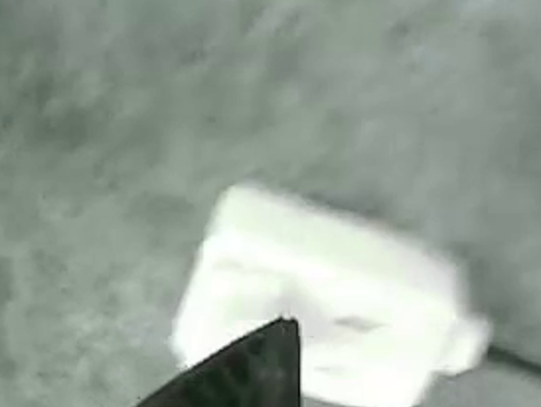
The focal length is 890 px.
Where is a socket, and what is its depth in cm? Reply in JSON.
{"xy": [320, 299], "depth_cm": 16.1}
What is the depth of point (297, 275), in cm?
15.9
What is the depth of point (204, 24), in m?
0.156
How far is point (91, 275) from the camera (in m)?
0.179
